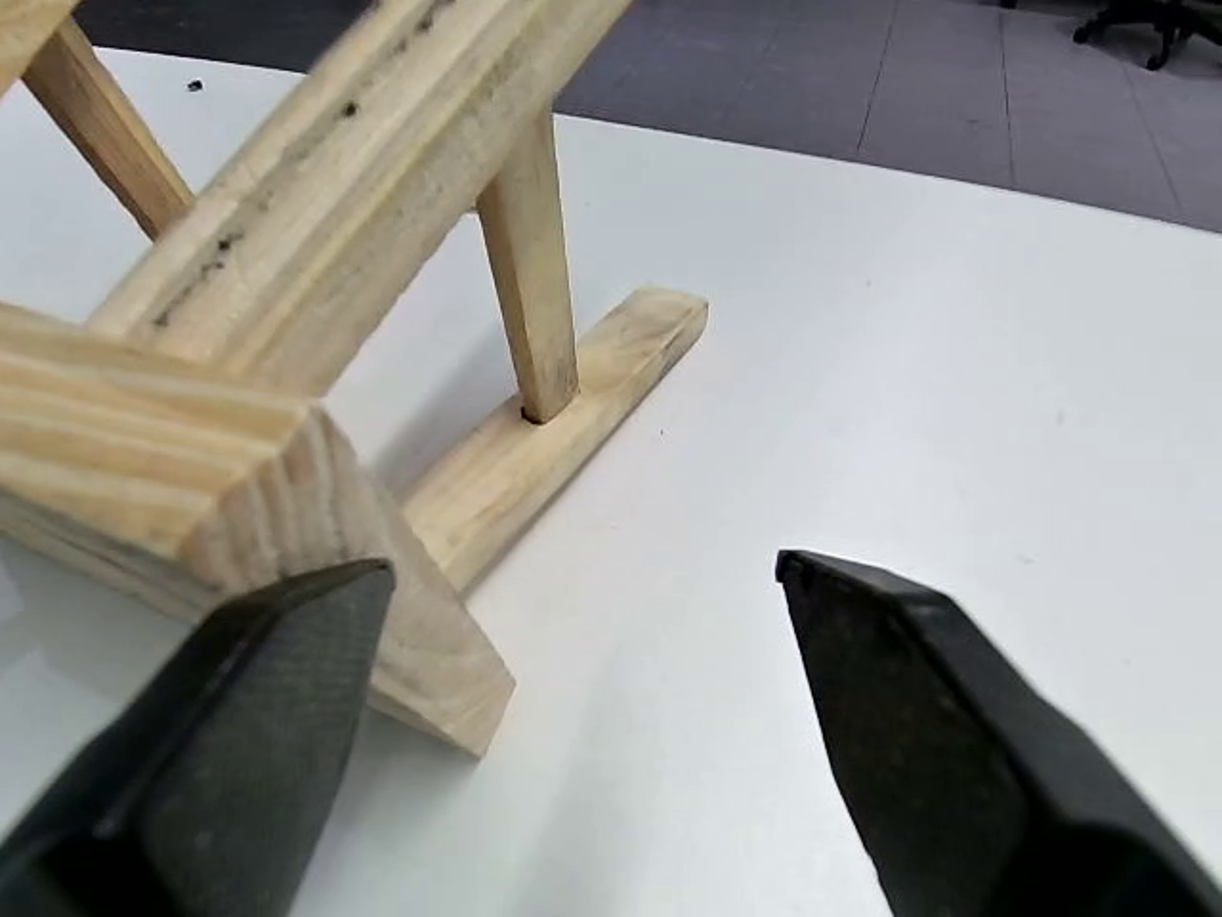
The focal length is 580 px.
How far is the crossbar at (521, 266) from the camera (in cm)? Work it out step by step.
True size ≈ 2.4 cm
Edge pixels: (493, 269), (565, 262)
Apparent size = √((565 - 493)² + (269 - 262)²) = 72 px
Distance from the camera = focal length × true size / apparent size = 580 × 2.4 / 72 = 19.3 cm
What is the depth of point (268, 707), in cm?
6.4
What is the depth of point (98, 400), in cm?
8.8
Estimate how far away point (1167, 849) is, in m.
0.048
